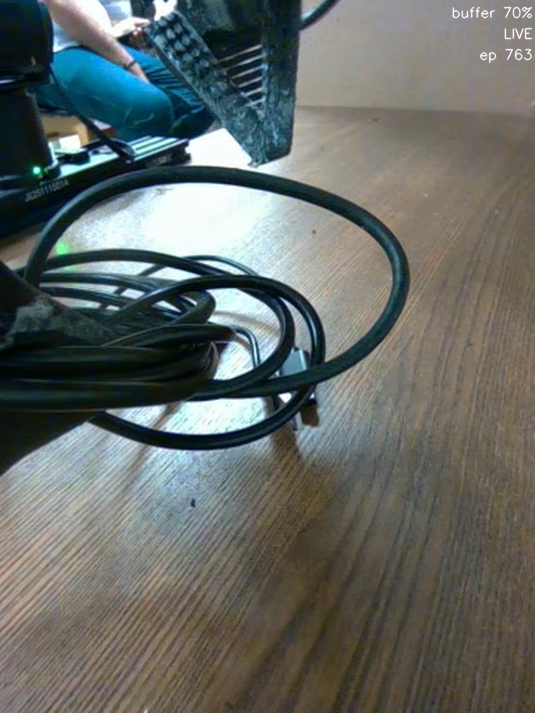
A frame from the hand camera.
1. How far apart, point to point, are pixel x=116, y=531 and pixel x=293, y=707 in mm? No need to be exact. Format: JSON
{"estimate_mm": 76}
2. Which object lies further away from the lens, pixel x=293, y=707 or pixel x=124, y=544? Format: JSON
{"estimate": "pixel x=124, y=544"}
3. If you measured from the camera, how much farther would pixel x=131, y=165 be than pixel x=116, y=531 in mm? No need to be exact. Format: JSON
{"estimate_mm": 317}
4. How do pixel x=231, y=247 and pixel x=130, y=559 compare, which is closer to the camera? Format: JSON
{"estimate": "pixel x=130, y=559"}
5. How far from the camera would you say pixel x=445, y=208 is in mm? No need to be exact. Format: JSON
{"estimate_mm": 395}
